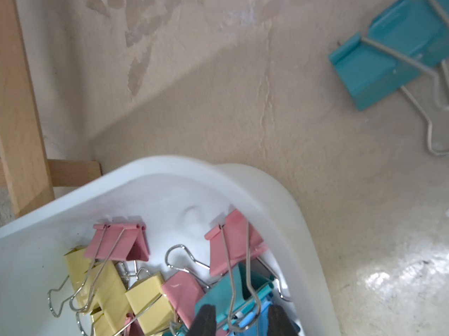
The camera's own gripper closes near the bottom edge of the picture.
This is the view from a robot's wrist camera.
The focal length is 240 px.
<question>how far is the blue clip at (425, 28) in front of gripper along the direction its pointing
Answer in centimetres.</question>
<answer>3.4</answer>
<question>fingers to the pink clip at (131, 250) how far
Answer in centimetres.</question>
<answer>11.6</answer>
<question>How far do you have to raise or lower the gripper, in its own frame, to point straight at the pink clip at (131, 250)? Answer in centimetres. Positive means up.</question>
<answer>-3.1</answer>
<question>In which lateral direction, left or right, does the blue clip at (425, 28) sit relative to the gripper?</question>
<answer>right</answer>
